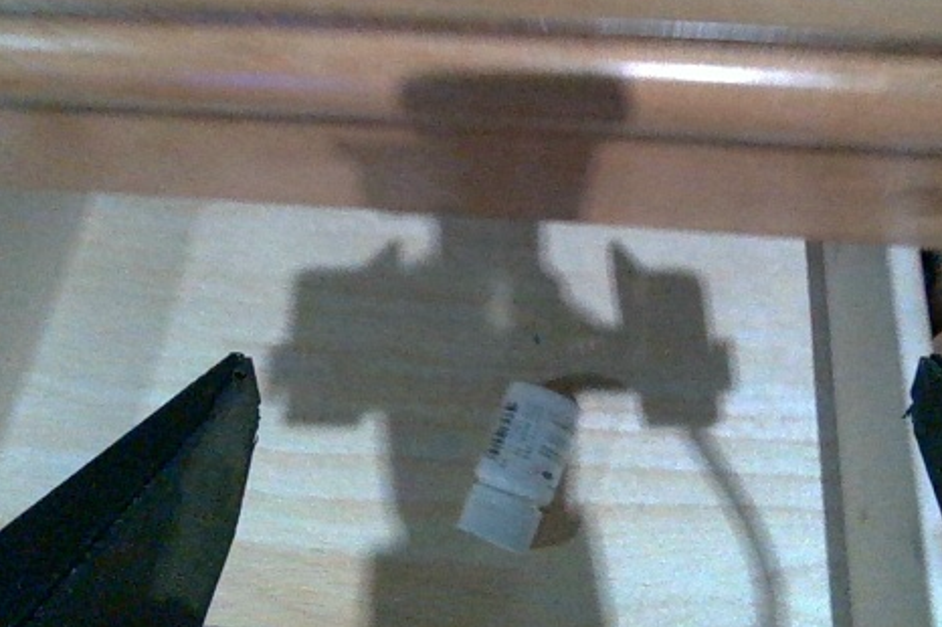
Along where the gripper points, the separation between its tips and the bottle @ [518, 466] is 139 millimeters.
